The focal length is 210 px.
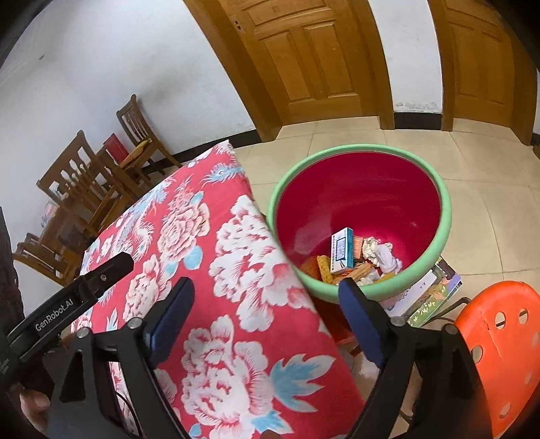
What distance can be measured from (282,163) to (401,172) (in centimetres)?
106.5

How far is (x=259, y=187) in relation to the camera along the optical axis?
1228 mm

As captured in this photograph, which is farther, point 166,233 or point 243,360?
point 166,233

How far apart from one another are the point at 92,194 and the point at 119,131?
1.378 metres

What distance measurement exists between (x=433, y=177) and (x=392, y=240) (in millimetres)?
239

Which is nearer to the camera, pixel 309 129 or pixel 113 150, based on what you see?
pixel 309 129

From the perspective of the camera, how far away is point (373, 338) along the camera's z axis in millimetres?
67

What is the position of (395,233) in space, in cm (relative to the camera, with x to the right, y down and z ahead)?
(27.6, 2.2, 39.0)

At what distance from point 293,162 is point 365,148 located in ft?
3.250

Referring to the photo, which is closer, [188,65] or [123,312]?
[123,312]

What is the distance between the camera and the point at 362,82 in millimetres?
1061

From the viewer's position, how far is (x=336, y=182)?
0.353m

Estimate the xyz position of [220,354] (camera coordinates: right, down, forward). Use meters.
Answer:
(-0.046, 0.127, 0.169)

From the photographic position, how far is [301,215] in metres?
0.360

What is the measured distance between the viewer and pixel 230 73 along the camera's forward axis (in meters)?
1.096

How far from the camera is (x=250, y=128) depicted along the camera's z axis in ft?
4.879

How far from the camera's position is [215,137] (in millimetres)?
1643
